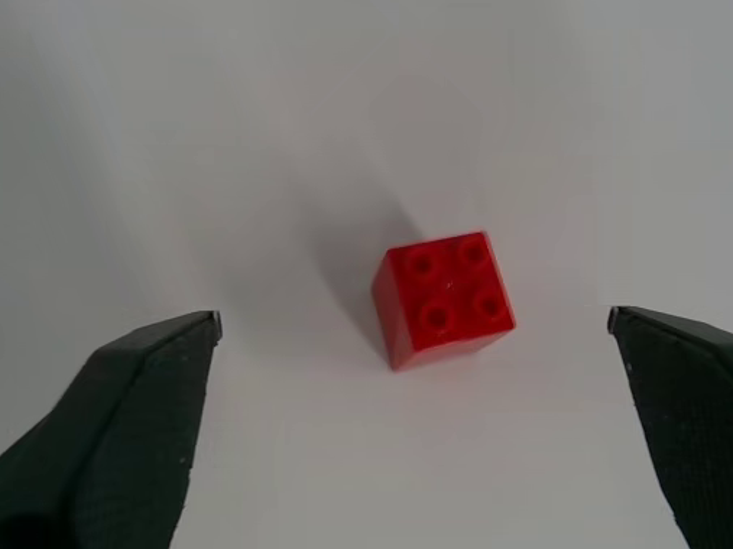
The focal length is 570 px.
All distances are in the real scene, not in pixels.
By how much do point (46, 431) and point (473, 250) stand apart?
0.121m

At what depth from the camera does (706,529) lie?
72mm

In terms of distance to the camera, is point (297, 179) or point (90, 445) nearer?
point (90, 445)

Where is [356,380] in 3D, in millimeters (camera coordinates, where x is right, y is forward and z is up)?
(-3, 184, -34)

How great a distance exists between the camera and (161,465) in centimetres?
7.7

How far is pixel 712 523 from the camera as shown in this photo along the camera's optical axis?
0.070m

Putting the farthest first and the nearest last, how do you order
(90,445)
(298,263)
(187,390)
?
(298,263), (187,390), (90,445)

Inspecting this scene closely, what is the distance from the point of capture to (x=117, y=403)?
0.218 feet

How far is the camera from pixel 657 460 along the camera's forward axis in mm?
85

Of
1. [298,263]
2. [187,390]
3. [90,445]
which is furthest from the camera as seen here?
[298,263]

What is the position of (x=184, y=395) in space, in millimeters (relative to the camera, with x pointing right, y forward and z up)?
(-27, 87, -18)

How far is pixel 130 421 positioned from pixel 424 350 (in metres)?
0.095

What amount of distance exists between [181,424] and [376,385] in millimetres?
104

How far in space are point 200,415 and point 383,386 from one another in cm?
9.4

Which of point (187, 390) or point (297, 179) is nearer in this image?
point (187, 390)

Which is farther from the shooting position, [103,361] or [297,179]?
[297,179]

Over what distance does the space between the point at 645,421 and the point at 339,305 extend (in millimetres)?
116

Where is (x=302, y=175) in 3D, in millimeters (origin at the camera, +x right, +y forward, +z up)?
(-23, 205, 35)

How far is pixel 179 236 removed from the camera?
191 mm

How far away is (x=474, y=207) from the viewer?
0.683 feet

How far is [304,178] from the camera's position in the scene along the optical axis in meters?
0.205

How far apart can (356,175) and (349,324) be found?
56mm

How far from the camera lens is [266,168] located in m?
0.204
